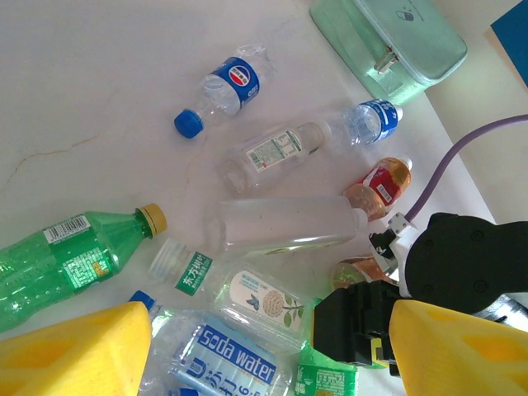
The photo shows the red label at <378, 179>, relative to the green bottle at <48, 267>, on the right.
the depth move for the green bottle at <48, 267> to reach the red label at <378, 179>, relative to the camera, is farther
For the red label at <378, 179> versus the green bottle at <48, 267> in the camera frame, the vertical direction is up.
